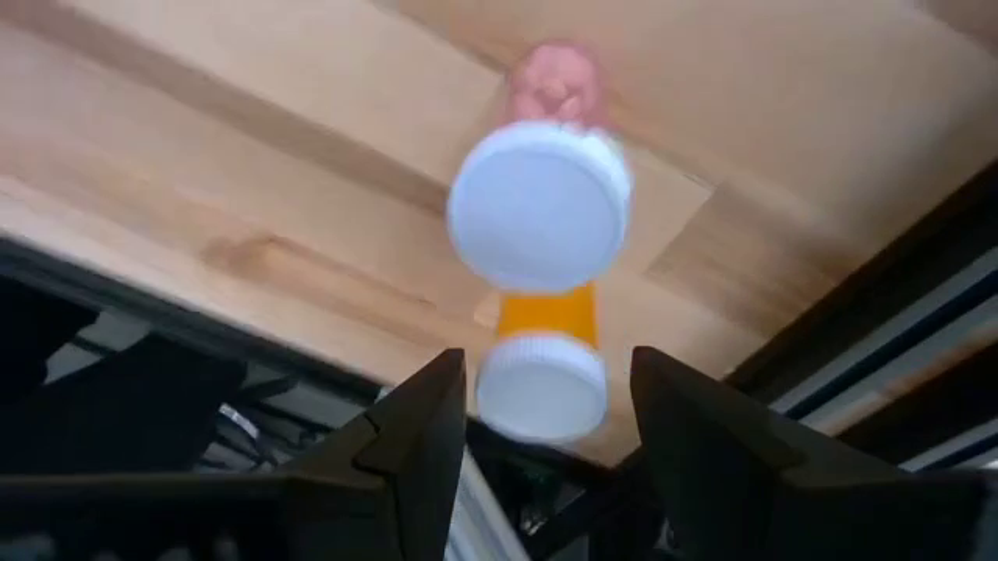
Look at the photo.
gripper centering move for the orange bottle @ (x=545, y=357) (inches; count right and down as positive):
[-0.2, -0.4]
